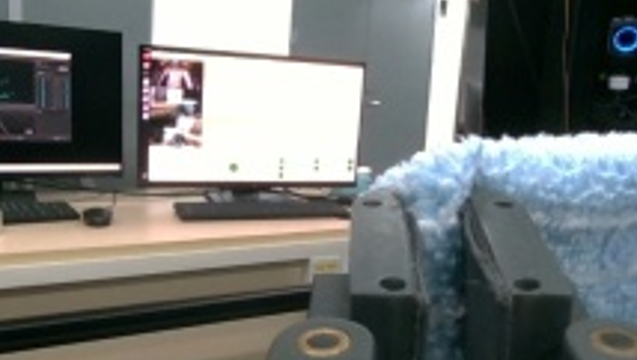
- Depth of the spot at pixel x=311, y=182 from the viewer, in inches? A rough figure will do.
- It's roughly 73 in from the lens.
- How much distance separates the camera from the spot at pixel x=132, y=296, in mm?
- Estimated at 1305 mm.
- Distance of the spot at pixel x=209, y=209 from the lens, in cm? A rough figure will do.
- It's about 159 cm away.
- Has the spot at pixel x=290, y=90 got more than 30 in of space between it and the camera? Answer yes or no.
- Yes.
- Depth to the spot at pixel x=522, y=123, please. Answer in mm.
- Roughly 1383 mm from the viewpoint.
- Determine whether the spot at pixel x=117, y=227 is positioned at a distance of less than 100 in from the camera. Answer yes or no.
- Yes.
